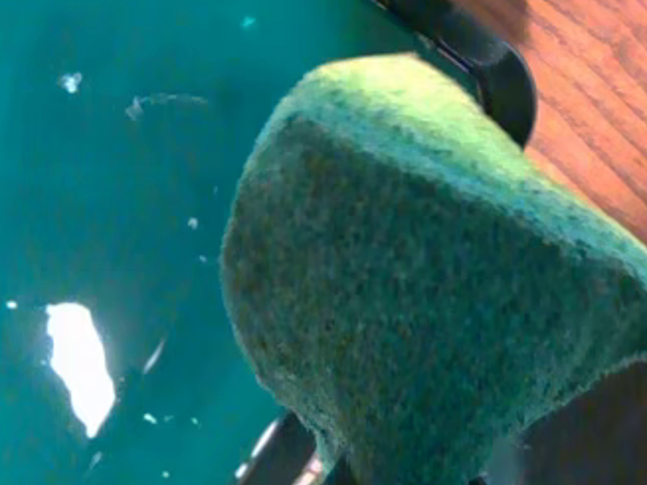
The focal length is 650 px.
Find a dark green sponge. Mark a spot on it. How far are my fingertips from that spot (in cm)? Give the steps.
Where the fingertips would meet: pixel (396, 484), depth ≈ 9.5 cm
Dark green sponge: pixel (440, 291), depth ≈ 7.4 cm
Ahead = object depth − fingertip depth = 7.4 − 9.5 = -2.1 cm
Right of the fingertips ≈ 0.5 cm
Down from the fingertips ≈ -3.0 cm
Straight-line distance = √(ahead² + right² + down²) = √((-2.1)² + 0.5² + (-3.0)²) = 3.7 cm
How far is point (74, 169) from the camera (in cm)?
22.5
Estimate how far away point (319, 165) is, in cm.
7.8
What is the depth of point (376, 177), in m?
0.07
